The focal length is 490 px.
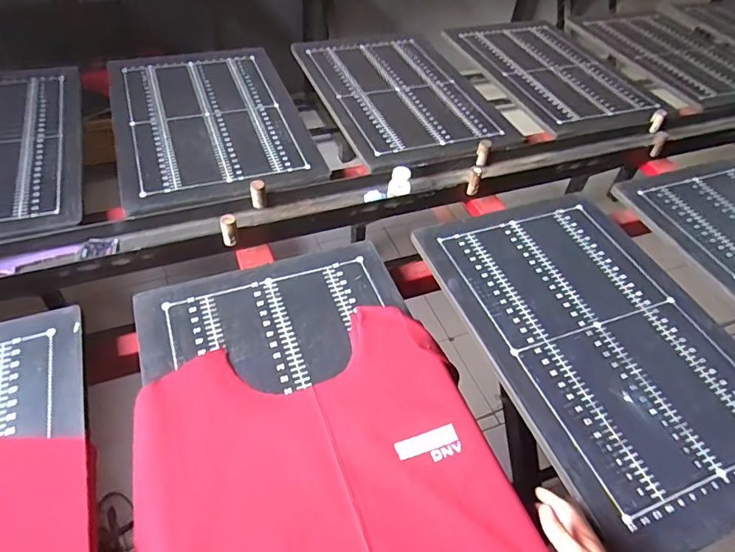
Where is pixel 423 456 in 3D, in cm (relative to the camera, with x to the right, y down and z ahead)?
(7.1, 22.8, 61.7)

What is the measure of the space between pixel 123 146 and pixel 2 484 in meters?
0.700

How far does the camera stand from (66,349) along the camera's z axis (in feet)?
2.273

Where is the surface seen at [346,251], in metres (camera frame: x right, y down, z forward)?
(-0.037, -0.044, 0.866)

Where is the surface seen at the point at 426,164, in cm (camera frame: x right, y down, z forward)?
(12.3, -23.4, 102.5)

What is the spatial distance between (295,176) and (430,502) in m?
0.671

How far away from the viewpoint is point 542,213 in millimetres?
1004

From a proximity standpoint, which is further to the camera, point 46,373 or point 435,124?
point 435,124

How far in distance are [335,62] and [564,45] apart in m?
0.792

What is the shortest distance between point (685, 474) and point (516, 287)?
0.353 m

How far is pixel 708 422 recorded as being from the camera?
0.694 meters

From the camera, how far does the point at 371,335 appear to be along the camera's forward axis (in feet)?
2.413

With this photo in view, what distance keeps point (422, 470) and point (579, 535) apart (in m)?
0.184

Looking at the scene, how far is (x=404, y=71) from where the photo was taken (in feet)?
4.552

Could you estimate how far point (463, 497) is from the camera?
0.589 meters

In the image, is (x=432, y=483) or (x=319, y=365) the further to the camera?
(x=319, y=365)

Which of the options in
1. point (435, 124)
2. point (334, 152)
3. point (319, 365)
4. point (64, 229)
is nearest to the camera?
point (319, 365)

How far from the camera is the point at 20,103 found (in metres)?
1.107

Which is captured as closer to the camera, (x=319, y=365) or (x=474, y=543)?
(x=474, y=543)

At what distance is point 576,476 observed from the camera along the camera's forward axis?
0.632 metres

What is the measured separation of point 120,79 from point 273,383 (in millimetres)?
995

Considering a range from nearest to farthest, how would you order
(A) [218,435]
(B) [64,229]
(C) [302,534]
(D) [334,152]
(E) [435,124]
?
(C) [302,534]
(A) [218,435]
(B) [64,229]
(E) [435,124]
(D) [334,152]

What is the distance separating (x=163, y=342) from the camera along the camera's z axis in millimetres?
709
